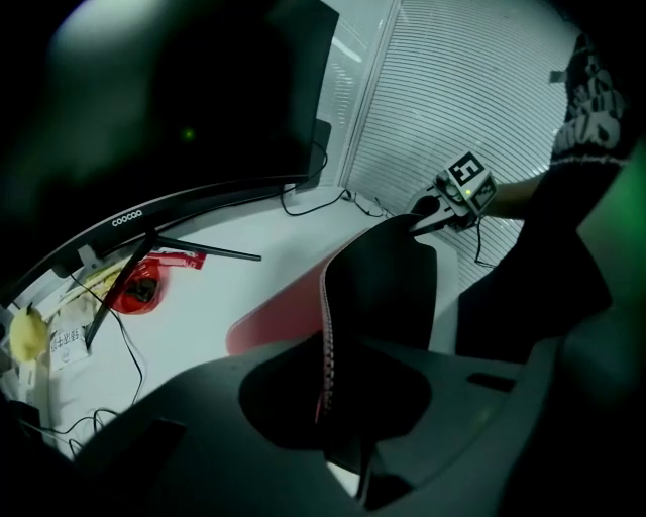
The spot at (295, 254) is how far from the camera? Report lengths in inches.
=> Estimated at 11.4 inches.
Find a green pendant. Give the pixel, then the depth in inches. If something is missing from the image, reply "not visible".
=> not visible
